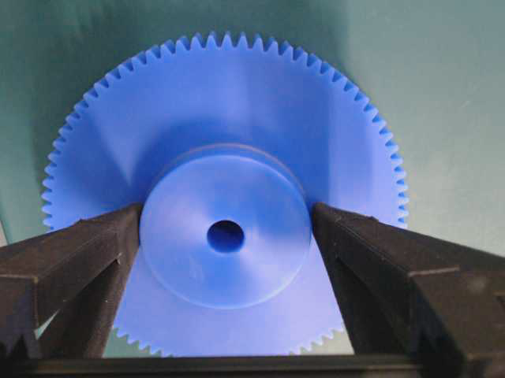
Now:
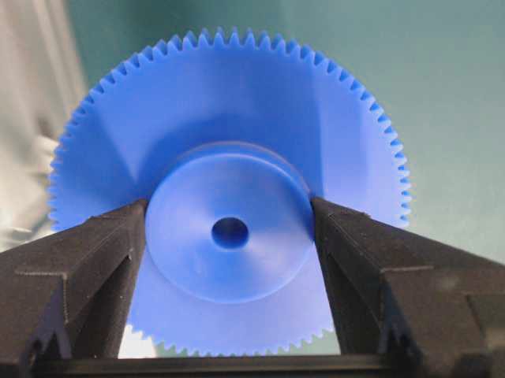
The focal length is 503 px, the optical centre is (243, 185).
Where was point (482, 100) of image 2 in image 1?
out of view
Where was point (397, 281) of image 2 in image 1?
on the gripper
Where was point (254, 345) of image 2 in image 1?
out of view
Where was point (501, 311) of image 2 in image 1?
on the gripper
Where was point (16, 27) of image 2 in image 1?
out of view
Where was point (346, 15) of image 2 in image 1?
out of view
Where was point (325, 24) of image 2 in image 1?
out of view
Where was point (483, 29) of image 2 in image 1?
out of view
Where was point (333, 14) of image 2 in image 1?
out of view
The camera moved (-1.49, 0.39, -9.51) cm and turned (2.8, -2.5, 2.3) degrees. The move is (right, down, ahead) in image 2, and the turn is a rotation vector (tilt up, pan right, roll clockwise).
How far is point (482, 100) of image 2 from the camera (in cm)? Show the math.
Match in image 1: out of view, so can't triangulate
Depth ≈ 25.9 cm
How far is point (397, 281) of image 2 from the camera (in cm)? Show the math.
Match in image 1: it moves with the camera, so can't triangulate
Depth ≈ 9.5 cm
